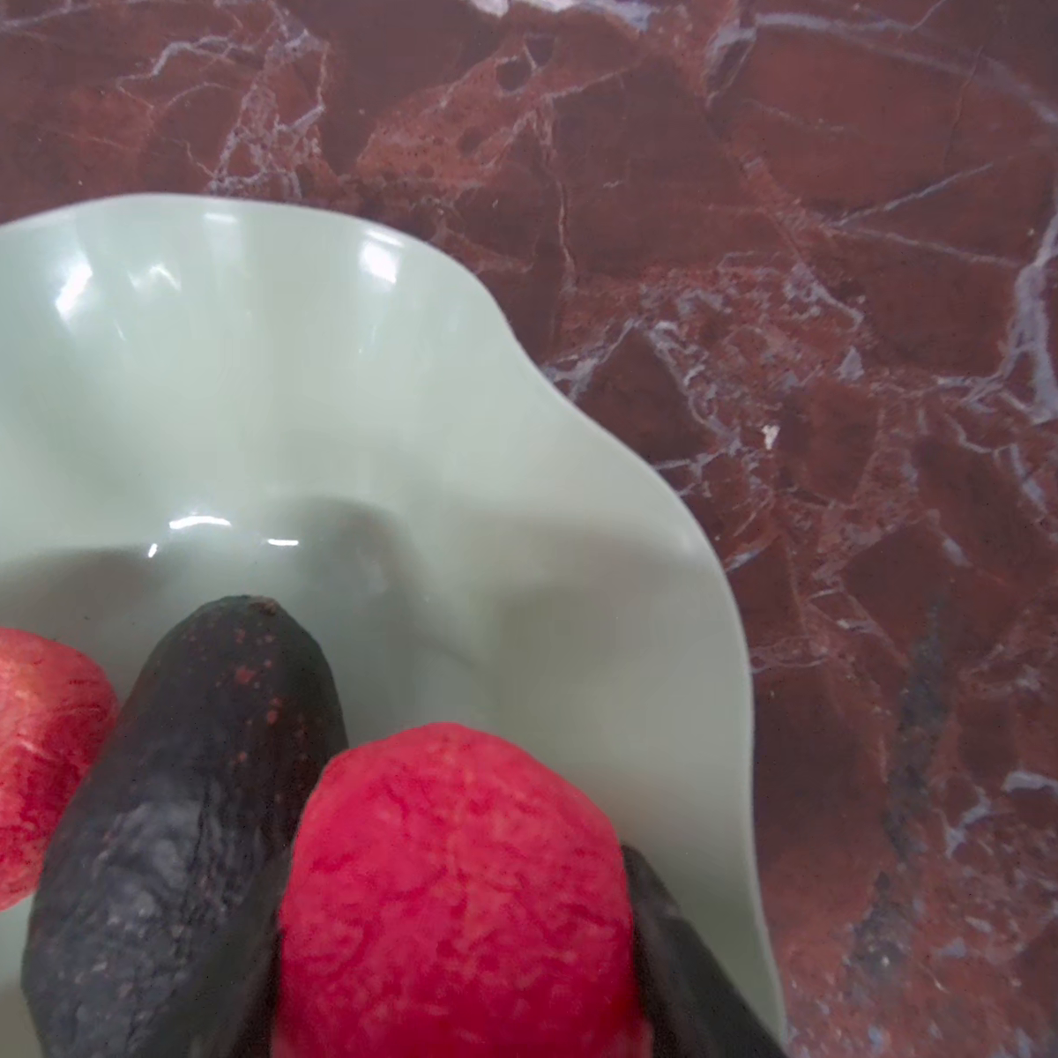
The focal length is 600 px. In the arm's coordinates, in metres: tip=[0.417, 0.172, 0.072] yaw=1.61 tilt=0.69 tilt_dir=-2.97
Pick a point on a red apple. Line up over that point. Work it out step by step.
Red apple: at (450, 860)
Going straight down, the gripper lands at: (443, 871)
Error right in the picture ~ 0.004 m
Error up in the picture ~ 0.008 m
Picture right, in the arm's axes = (cos(yaw), sin(yaw)) = (cos(1.61), sin(1.61)) = (-0.039, 0.999)
Picture up, in the arm's axes = (-sin(yaw), cos(yaw)) = (-0.999, -0.039)
Move = error right * picture right + error up * picture up = 0.004 * (-0.039, 0.999) + 0.008 * (-0.999, -0.039) = (-0.008, 0.004) m
New position = tip + move = (0.417, 0.172) + (-0.008, 0.004) = (0.409, 0.176) m
Distance to move = sqrt((-0.008)**2 + 0.004**2) = 0.009 m
Lined up already (within 0.02 m)? 0.009 < 0.02, so yes
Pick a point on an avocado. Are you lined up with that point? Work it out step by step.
Avocado: at (182, 825)
Going straight down, the gripper lands at: (443, 871)
Error right in the picture ~ -0.046 m
Error up in the picture ~ 0.005 m
Picture right, in the arm's axes = (cos(yaw), sin(yaw)) = (cos(1.61), sin(1.61)) = (-0.039, 0.999)
Picture up, in the arm's axes = (-sin(yaw), cos(yaw)) = (-0.999, -0.039)
Move = error right * picture right + error up * picture up = -0.046 * (-0.039, 0.999) + 0.005 * (-0.999, -0.039) = (-0.003, -0.046) m
New position = tip + move = (0.417, 0.172) + (-0.003, -0.046) = (0.414, 0.126) m
Distance to move = sqrt((-0.003)**2 + (-0.046)**2) = 0.046 m
Lined up (within 0.02 m)? 0.046 >= 0.02, so no
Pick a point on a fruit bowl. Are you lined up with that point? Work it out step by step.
Fruit bowl: at (137, 367)
Going straight down, the gripper lands at: (443, 871)
Error right in the picture ~ -0.070 m
Error up in the picture ~ 0.093 m
Picture right, in the arm's axes = (cos(yaw), sin(yaw)) = (cos(1.61), sin(1.61)) = (-0.039, 0.999)
Picture up, in the arm's axes = (-sin(yaw), cos(yaw)) = (-0.999, -0.039)
Move = error right * picture right + error up * picture up = -0.070 * (-0.039, 0.999) + 0.093 * (-0.999, -0.039) = (-0.090, -0.074) m
New position = tip + move = (0.417, 0.172) + (-0.090, -0.074) = (0.327, 0.098) m
Distance to move = sqrt((-0.090)**2 + (-0.074)**2) = 0.117 m
Lined up (within 0.02 m)? 0.117 >= 0.02, so no
